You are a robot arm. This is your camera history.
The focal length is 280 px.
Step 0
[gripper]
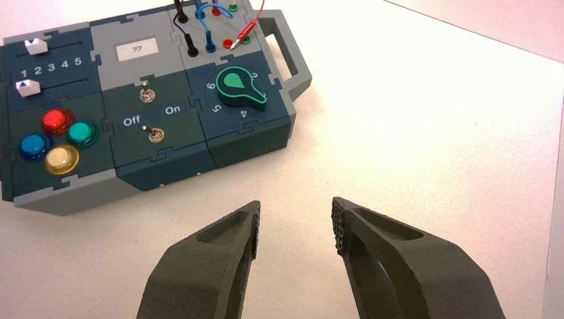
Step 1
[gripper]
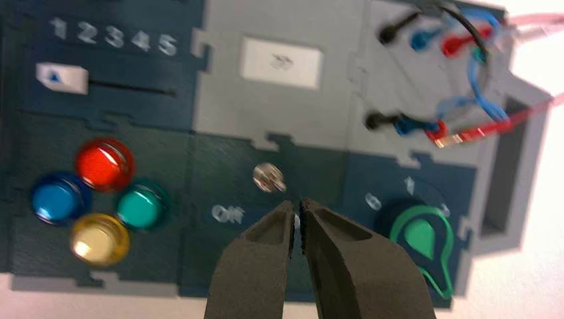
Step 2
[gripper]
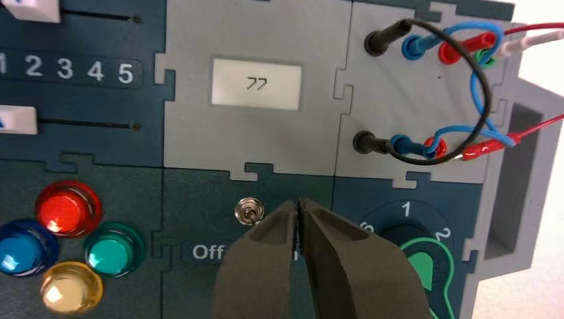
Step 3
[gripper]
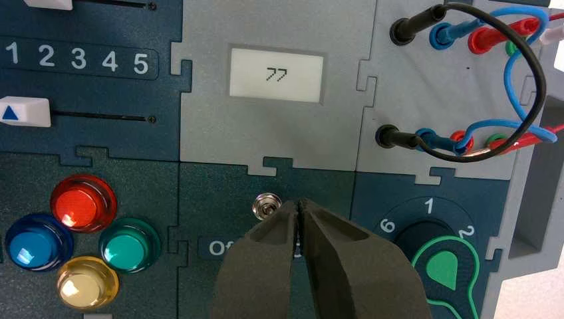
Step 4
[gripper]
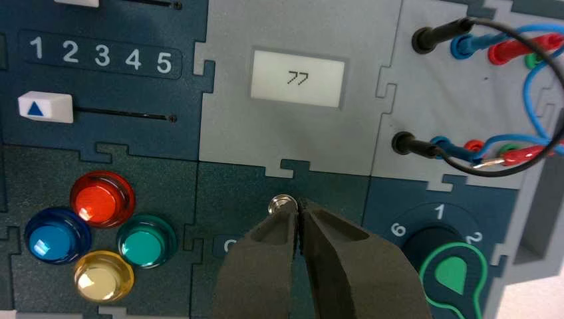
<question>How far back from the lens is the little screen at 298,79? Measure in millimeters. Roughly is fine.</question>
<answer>152</answer>
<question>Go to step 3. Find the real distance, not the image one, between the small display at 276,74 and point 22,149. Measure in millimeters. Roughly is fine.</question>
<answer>138</answer>
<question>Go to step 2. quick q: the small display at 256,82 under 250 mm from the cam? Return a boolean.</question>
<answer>true</answer>
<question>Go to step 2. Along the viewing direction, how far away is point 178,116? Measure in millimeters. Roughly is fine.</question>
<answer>156</answer>
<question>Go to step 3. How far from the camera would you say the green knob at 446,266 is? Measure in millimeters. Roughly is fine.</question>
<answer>155</answer>
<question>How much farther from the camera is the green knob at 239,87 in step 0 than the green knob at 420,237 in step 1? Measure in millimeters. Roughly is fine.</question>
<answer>138</answer>
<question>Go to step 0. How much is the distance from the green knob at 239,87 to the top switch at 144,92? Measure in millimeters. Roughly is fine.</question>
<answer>114</answer>
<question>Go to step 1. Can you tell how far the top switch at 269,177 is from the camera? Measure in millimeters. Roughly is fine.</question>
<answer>183</answer>
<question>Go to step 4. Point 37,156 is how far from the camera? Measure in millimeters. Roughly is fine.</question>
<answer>148</answer>
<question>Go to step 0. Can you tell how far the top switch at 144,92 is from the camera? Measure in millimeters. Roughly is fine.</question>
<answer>330</answer>
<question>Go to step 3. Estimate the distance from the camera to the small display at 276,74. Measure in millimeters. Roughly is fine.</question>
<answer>151</answer>
